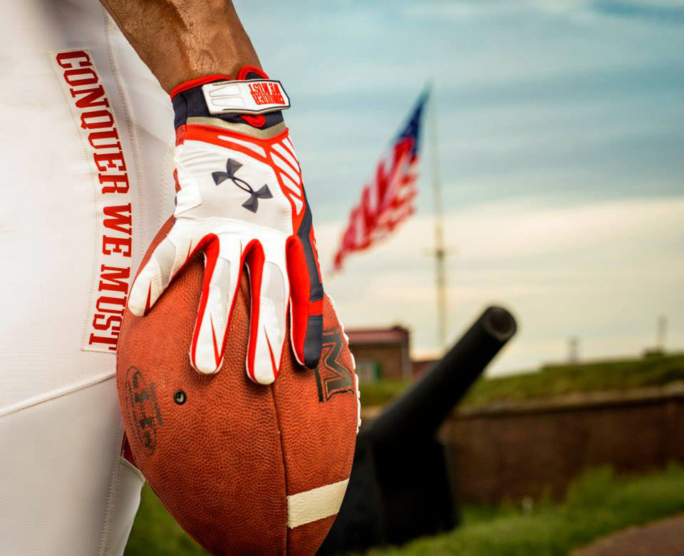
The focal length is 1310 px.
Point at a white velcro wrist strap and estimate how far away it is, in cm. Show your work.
Pixel: (245, 96)
Endpoints: (204, 96), (288, 97)
Size in the image = sqrt((288 - 204)**2 + (97 - 96)**2) = 84 px
Real size ~ 5.9 cm
Depth = focal length * real size / size in the image = 1310 * 5.9 / 84 = 92.0 cm
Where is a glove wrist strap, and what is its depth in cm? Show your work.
Pixel: (231, 99)
Endpoints: (172, 100), (288, 98)
Size in the image = sqrt((288 - 172)**2 + (100 - 98)**2) = 116 px
Real size ~ 8.1 cm
Depth = focal length * real size / size in the image = 1310 * 8.1 / 116 = 91.5 cm
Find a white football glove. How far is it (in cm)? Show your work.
Pixel: (239, 223)
Endpoints: (224, 78), (256, 381)
Size in the image = sqrt((256 - 224)**2 + (381 - 78)**2) = 305 px
Real size ~ 21.2 cm
Depth = focal length * real size / size in the image = 1310 * 21.2 / 305 = 91.1 cm
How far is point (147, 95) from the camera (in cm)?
98.4
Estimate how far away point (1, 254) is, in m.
0.94
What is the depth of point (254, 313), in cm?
89.7
